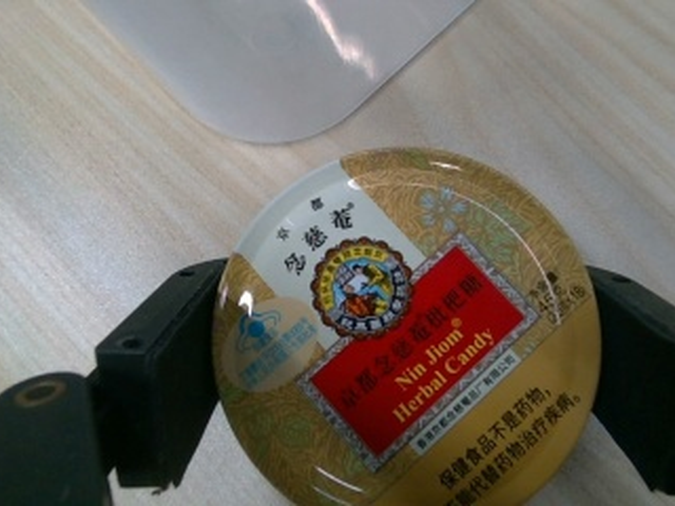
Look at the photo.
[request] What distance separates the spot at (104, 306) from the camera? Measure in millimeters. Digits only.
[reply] 109
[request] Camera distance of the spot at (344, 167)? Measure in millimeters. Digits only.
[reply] 74
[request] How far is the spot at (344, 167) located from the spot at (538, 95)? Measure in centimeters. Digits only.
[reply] 6.5
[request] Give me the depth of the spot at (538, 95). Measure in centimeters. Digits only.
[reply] 11.0
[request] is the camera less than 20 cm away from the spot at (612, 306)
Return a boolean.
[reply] true
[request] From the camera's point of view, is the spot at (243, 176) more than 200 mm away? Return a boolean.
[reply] false
